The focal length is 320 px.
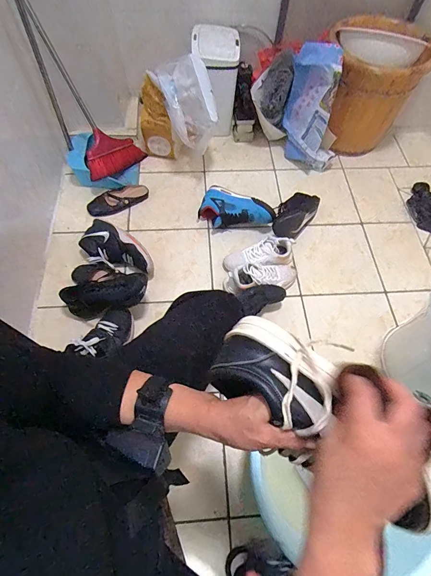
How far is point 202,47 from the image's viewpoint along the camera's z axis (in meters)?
1.157

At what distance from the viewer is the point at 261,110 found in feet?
4.348

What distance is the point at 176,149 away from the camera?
1295mm

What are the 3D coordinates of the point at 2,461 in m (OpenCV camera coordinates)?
(-0.239, 0.195, 0.356)

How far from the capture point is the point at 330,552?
9.36 inches

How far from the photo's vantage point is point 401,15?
122.0 cm

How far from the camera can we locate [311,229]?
119.7 centimetres

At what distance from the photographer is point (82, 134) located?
4.088 ft

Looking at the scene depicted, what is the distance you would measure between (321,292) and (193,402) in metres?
0.863

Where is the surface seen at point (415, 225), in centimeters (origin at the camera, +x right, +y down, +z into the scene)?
(77.9, -24.2, 123.0)

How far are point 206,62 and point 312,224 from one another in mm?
705

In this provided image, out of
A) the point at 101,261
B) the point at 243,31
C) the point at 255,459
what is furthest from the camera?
the point at 243,31

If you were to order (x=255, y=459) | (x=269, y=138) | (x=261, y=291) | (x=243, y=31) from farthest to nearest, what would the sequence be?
(x=269, y=138) → (x=243, y=31) → (x=261, y=291) → (x=255, y=459)

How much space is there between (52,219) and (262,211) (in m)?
0.801

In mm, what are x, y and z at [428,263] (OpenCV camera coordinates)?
(762, -88, 1133)

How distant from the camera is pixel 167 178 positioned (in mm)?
1323

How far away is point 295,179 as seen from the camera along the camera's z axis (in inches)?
51.79

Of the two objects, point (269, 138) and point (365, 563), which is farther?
point (269, 138)

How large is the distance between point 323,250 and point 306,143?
1.474 ft

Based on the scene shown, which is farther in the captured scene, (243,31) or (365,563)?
(243,31)

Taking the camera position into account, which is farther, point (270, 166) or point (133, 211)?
point (270, 166)

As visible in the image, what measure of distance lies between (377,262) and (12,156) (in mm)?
1289

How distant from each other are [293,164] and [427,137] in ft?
2.170
